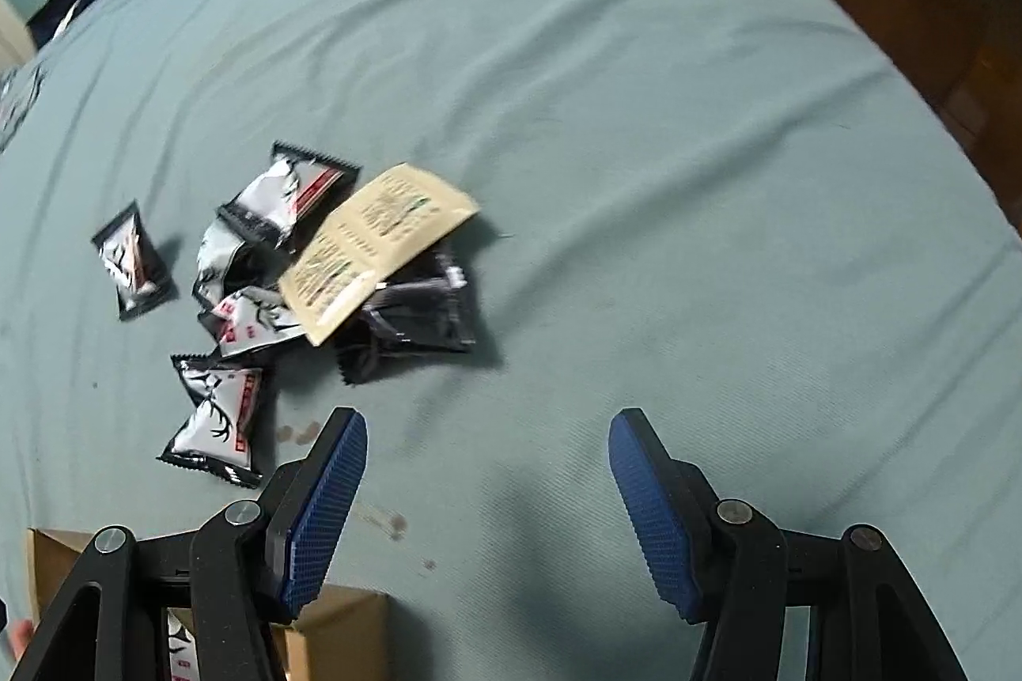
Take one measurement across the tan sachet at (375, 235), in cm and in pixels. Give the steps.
Physical span ≈ 9.5 cm
Endpoints: (289, 308), (442, 180)
Span in pixels = √((442 - 289)² + (308 - 180)²) = 199 px
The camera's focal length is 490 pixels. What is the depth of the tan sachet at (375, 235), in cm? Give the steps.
Depth = focal length × physical span / span in pixels = 490 × 9.5 / 199 = 23.4 cm
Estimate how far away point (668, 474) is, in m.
0.087
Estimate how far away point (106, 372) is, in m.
0.247
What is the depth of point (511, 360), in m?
0.212
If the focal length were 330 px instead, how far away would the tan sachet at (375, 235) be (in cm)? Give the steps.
Depth = focal length × physical span / span in pixels = 330 × 9.5 / 199 = 15.8 cm
